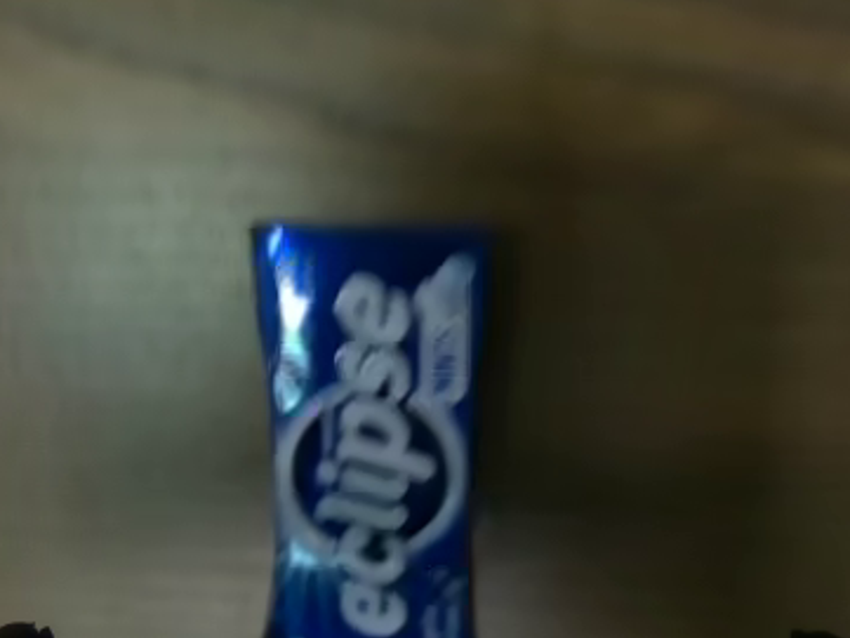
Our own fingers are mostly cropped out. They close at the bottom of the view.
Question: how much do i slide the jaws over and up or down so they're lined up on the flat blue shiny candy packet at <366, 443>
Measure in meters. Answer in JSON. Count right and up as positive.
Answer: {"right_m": -0.011, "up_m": 0.006}

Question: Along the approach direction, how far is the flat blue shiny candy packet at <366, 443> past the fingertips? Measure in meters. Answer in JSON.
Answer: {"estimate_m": 0.036}

